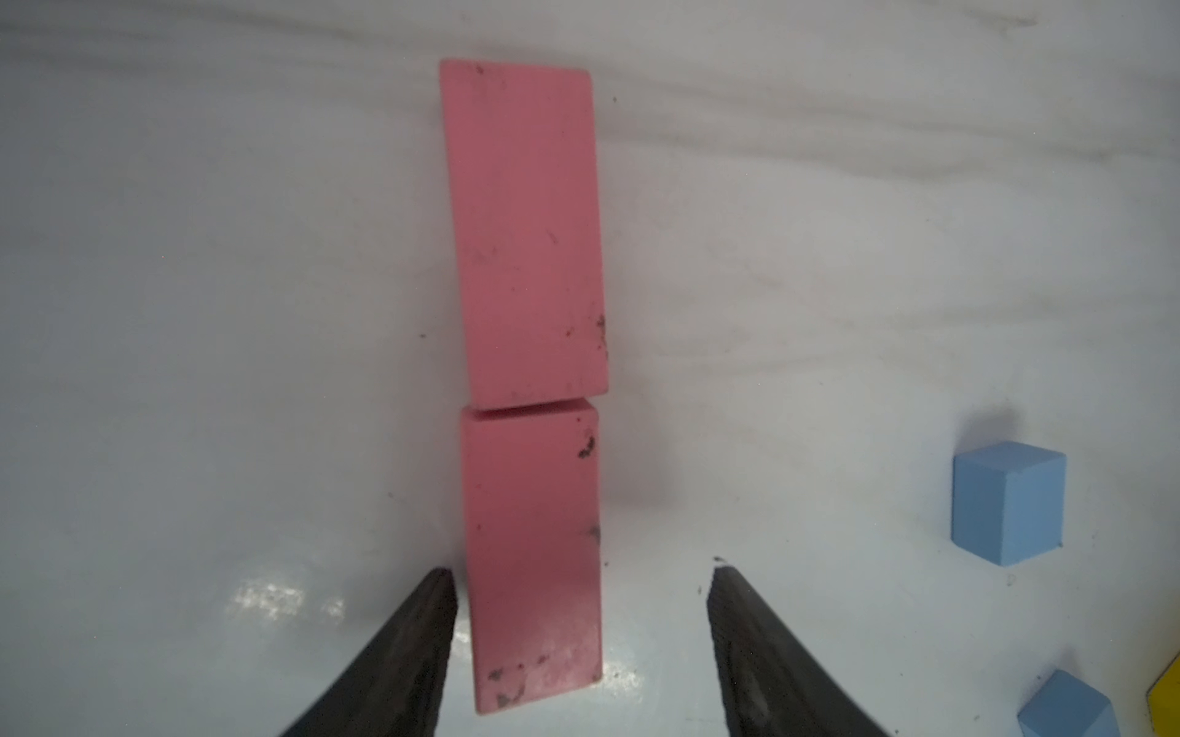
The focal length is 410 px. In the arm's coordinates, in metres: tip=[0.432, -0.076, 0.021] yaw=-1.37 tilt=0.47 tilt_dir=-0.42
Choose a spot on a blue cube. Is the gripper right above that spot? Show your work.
Blue cube: at (1010, 477)
Going straight down, the gripper lands at: (585, 593)
Error right in the picture ≈ 0.129 m
Error up in the picture ≈ 0.014 m
Picture right, in the arm's axes = (cos(yaw), sin(yaw)) = (cos(-1.37), sin(-1.37)) = (0.199, -0.980)
Picture up, in the arm's axes = (-sin(yaw), cos(yaw)) = (0.980, 0.199)
Move = error right * picture right + error up * picture up = 0.129 * (0.199, -0.980) + 0.014 * (0.980, 0.199) = (0.039, -0.124) m
Target = tip + move = (0.432, -0.076) + (0.039, -0.124) = (0.471, -0.200) m
Length of the move = sqrt(0.039^2 + (-0.124)^2) = 0.130 m
Lined up (within 0.02 m)? 0.130 >= 0.02, so no
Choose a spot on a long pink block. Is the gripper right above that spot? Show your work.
Long pink block: at (518, 113)
Going straight down, the gripper lands at: (585, 593)
Error right in the picture ≈ -0.015 m
Error up in the picture ≈ 0.093 m
Picture right, in the arm's axes = (cos(yaw), sin(yaw)) = (cos(-1.37), sin(-1.37)) = (0.199, -0.980)
Picture up, in the arm's axes = (-sin(yaw), cos(yaw)) = (0.980, 0.199)
Move = error right * picture right + error up * picture up = -0.015 * (0.199, -0.980) + 0.093 * (0.980, 0.199) = (0.088, 0.033) m
Target = tip + move = (0.432, -0.076) + (0.088, 0.033) = (0.520, -0.043) m
Length of the move = sqrt(0.088^2 + 0.033^2) = 0.094 m
Lined up (within 0.02 m)? 0.094 >= 0.02, so no
